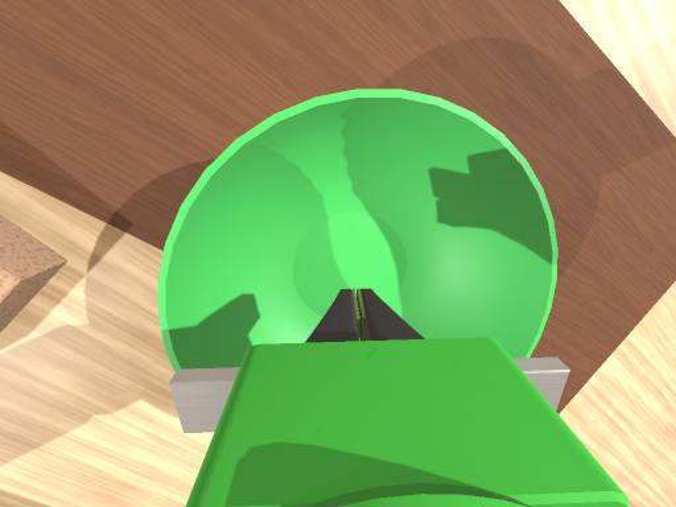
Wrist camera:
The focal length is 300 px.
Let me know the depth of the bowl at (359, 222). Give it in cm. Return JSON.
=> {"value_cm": 19.3}
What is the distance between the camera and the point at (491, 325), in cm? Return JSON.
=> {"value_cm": 18.4}
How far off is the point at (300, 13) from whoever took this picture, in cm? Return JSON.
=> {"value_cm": 15.9}
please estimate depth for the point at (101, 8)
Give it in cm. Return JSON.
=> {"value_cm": 14.6}
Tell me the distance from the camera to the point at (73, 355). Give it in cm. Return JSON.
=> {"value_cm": 19.2}
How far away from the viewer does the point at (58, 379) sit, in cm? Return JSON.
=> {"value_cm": 19.5}
